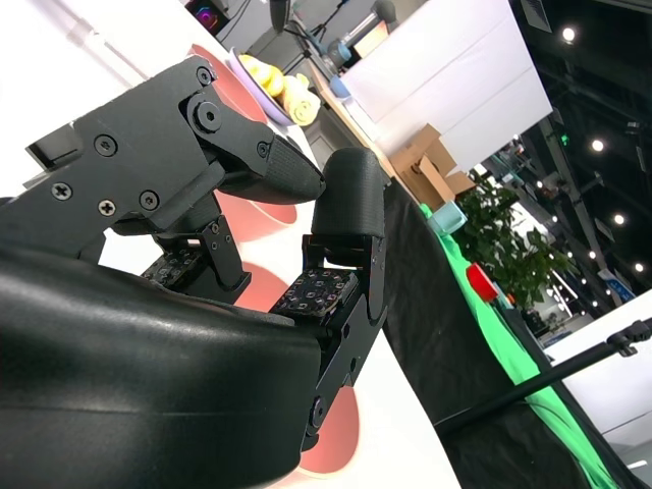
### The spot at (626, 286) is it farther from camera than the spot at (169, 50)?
yes

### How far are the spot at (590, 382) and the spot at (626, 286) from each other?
approximately 11.1 feet

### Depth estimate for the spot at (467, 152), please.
approximately 7.8 feet

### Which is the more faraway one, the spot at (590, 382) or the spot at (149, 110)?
the spot at (590, 382)

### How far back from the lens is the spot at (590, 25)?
approximately 10.4 feet

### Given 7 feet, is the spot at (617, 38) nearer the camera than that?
no

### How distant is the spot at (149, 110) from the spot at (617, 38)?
approximately 13.2 feet

